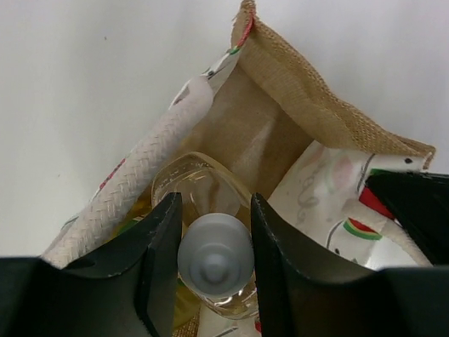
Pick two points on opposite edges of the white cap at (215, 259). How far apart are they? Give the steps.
Physical size ≈ 3.0 cm
Endpoints: (215, 213), (215, 296)
Size in the image = 296 - 213 = 83 px
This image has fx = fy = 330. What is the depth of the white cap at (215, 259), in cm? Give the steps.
Depth = focal length * physical size / size in the image = 330 * 3.0 / 83 = 11.9 cm
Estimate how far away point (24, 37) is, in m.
0.350
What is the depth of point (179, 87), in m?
0.335
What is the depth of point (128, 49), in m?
0.338
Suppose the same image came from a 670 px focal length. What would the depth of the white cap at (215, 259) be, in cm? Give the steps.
Depth = focal length * physical size / size in the image = 670 * 3.0 / 83 = 24.2 cm
